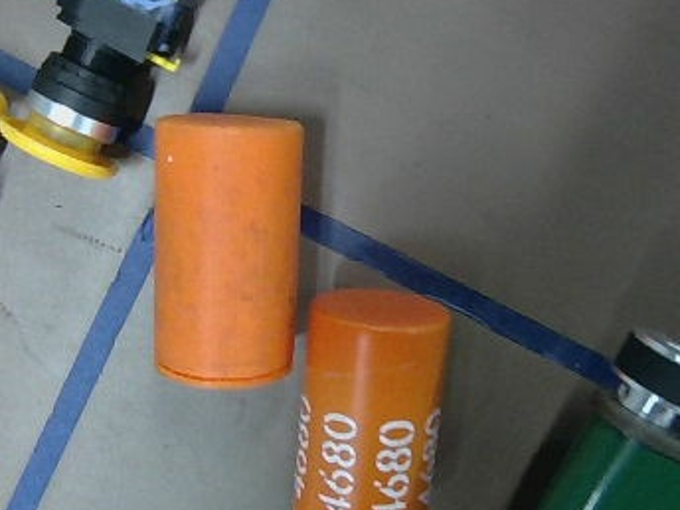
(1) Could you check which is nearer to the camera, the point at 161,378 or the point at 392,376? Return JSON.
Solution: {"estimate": "point at 392,376"}
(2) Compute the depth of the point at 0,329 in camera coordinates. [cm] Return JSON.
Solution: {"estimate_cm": 32.8}
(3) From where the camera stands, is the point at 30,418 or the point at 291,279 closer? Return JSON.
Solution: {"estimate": "point at 291,279"}
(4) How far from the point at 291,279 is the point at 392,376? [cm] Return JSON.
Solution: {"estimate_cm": 4.4}
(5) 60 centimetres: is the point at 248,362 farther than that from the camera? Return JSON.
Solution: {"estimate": false}
